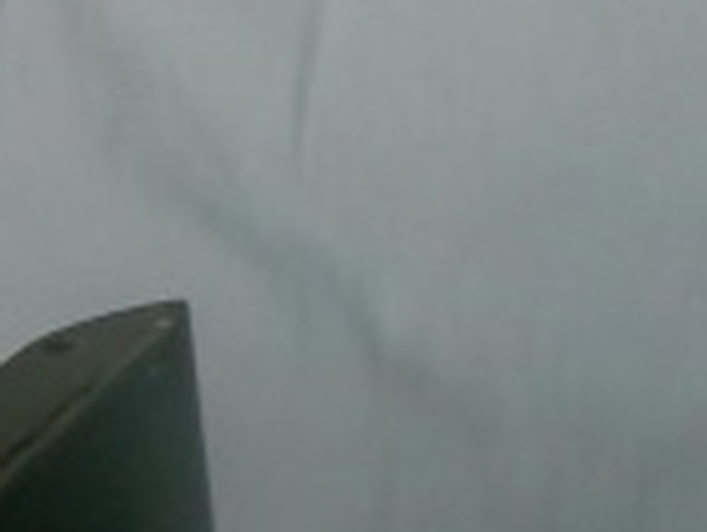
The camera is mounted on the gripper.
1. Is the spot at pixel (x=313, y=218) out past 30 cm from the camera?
No.
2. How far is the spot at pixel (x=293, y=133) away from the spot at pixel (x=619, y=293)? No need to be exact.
Roughly 6 cm.
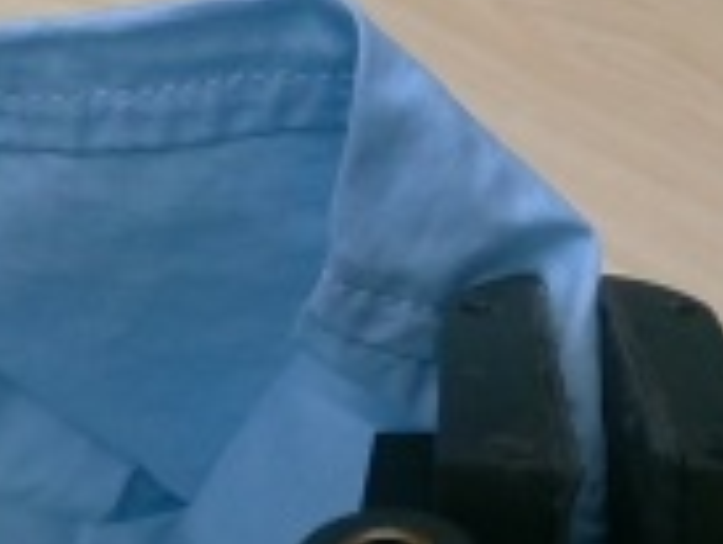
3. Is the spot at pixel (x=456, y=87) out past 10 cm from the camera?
Yes.
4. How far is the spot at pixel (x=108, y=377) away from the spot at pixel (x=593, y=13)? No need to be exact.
Roughly 19 cm.
